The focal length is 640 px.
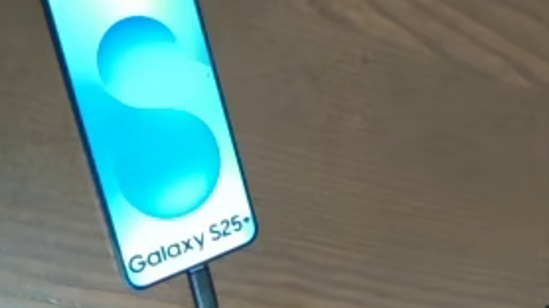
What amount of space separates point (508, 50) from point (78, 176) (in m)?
0.306

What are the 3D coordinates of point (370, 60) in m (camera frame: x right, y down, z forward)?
(0.058, -0.057, 0.389)

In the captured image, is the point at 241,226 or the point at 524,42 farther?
the point at 524,42

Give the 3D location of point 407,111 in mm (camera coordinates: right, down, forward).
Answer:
(83, -27, 405)

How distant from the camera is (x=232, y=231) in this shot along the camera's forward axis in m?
0.335

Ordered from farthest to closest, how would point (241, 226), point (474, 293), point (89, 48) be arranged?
1. point (474, 293)
2. point (241, 226)
3. point (89, 48)

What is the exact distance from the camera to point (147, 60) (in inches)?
12.14

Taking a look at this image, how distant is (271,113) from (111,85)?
94 millimetres

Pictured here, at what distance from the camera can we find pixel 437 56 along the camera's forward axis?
416 mm

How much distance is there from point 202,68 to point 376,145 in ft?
0.415

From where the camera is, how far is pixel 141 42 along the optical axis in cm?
30.7

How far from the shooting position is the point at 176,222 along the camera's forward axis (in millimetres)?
320

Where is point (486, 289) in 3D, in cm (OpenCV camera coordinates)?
(14.2, 9.0, 44.4)

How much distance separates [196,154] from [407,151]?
0.148 m

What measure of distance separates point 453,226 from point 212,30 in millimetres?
207

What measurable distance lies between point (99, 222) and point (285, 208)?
0.104 m

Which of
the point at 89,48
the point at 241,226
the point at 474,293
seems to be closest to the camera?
the point at 89,48

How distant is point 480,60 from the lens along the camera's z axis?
0.435m

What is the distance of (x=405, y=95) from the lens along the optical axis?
1.324 feet

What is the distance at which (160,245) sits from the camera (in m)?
0.317

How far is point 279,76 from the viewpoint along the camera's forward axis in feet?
1.174

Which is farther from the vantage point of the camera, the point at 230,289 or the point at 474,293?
the point at 474,293
